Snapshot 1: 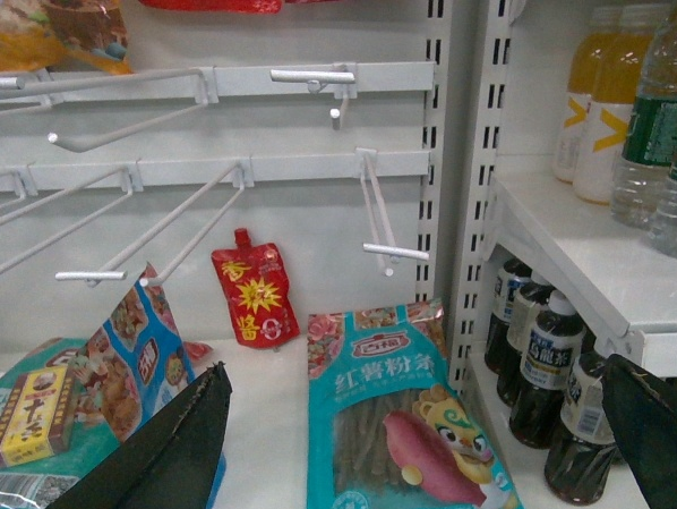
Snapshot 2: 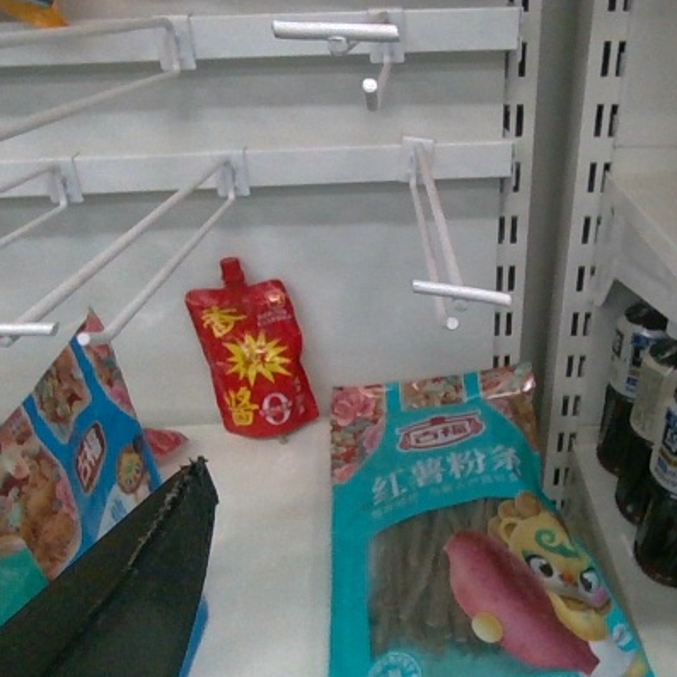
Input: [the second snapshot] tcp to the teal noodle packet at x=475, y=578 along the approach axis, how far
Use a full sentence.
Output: Only counting the approach direction, the teal noodle packet at x=475, y=578 is forward of the fingertip plane by 236 mm.
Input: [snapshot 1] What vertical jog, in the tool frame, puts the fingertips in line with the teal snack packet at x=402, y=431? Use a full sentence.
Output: The gripper's vertical error to the teal snack packet at x=402, y=431, expressed in its own frame, is 297 mm down.
